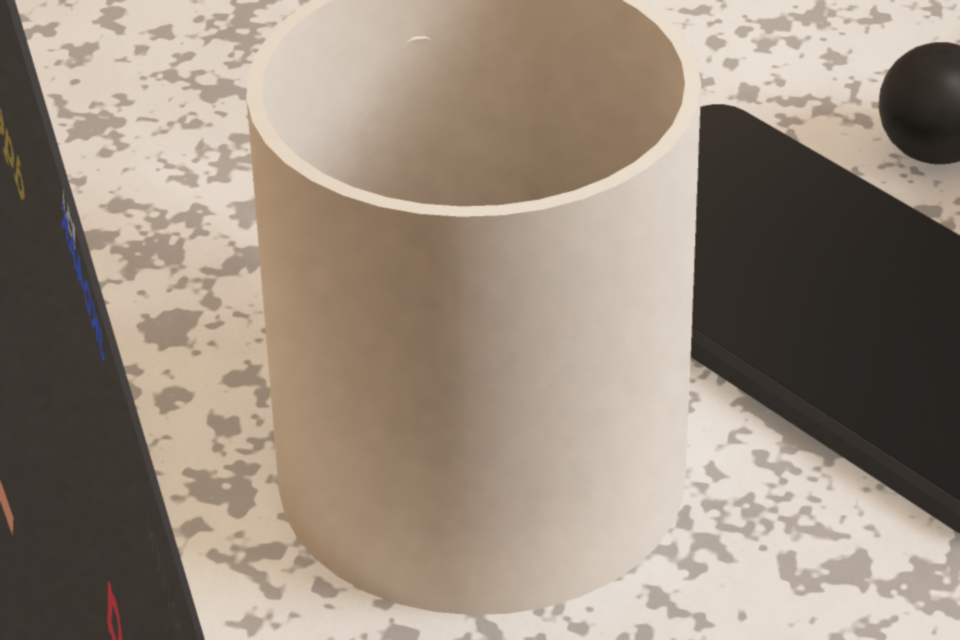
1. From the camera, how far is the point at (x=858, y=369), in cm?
62.3
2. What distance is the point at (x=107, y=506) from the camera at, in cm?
42.7
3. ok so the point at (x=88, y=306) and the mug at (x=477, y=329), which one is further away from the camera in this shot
mug at (x=477, y=329)
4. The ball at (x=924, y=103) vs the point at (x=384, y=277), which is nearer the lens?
point at (x=384, y=277)
